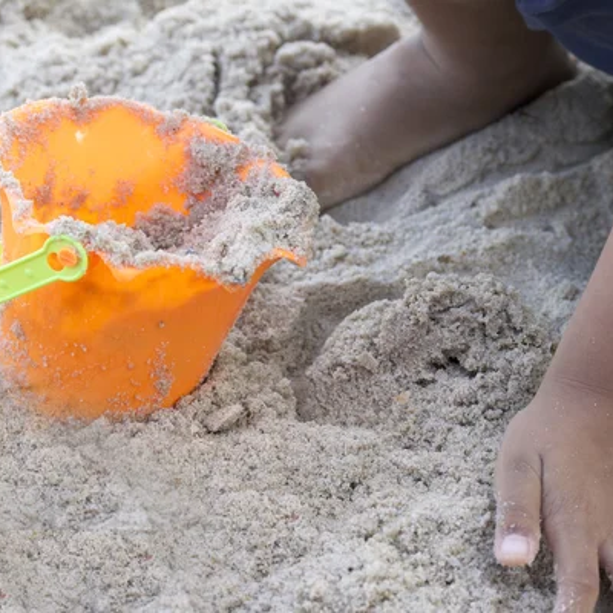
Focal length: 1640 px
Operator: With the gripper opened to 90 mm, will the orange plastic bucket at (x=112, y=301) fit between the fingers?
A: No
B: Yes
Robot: A
